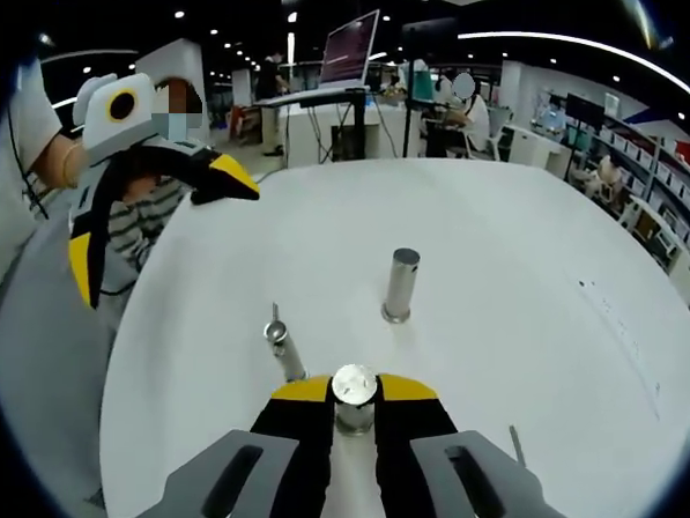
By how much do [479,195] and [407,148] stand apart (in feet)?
5.31

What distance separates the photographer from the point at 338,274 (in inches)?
9.79

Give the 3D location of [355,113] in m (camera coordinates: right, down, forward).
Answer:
(0.033, -0.490, 0.724)

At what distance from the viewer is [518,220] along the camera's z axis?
0.34 m

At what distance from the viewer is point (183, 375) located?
15.5cm

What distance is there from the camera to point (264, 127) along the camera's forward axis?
120.67 inches

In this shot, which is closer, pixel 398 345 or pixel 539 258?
pixel 398 345

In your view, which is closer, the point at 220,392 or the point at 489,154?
the point at 220,392

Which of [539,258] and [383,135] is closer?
[539,258]

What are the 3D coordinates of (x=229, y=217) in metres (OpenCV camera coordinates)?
(-0.181, -0.066, 0.351)

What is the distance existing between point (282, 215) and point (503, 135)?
11.705 feet

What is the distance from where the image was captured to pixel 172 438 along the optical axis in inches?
4.33

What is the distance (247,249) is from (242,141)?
4.74 m

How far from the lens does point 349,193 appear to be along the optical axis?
1.303 feet

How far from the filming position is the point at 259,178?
1.544 ft

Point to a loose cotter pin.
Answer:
(517, 445)

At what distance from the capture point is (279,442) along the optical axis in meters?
0.05

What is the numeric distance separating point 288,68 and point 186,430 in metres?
5.59
